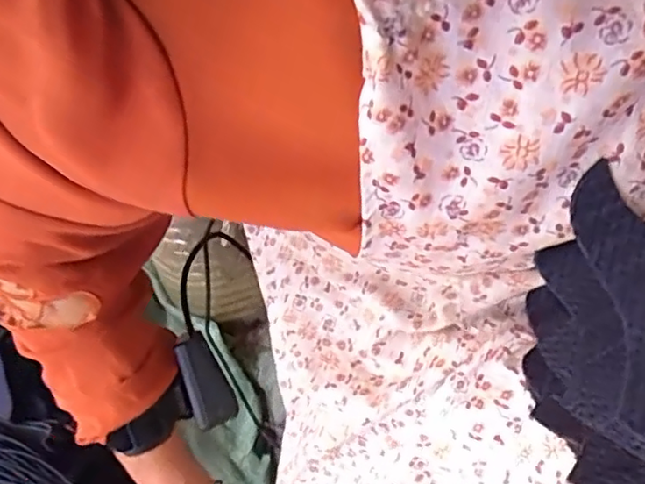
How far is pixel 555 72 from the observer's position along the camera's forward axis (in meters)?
0.173

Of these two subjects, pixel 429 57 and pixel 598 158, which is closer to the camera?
pixel 429 57

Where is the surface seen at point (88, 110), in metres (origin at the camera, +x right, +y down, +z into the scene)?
(-0.082, -0.047, 0.212)

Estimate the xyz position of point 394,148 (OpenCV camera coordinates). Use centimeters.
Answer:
(2.3, -3.0, 18.7)

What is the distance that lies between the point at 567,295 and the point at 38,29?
216 millimetres

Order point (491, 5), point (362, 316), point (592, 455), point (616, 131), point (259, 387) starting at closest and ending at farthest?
point (491, 5), point (616, 131), point (592, 455), point (362, 316), point (259, 387)

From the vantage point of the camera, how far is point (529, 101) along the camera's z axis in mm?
180

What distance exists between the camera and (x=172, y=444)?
0.432 meters

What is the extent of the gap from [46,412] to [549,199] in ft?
1.698

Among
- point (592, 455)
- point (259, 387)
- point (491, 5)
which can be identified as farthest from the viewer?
point (259, 387)

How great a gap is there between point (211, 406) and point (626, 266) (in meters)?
0.330

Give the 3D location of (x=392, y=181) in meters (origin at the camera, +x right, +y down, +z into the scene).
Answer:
(0.024, -0.020, 0.198)

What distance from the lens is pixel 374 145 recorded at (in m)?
0.189

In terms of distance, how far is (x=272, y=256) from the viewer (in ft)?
1.246

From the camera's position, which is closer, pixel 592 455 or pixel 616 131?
pixel 616 131

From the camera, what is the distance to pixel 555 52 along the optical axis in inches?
6.75

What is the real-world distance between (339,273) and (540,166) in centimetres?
15.9

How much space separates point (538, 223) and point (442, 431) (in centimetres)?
12.6

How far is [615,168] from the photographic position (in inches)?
7.86

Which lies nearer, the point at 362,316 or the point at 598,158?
the point at 598,158

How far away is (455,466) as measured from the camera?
29.4 cm

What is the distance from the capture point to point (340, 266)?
331 millimetres
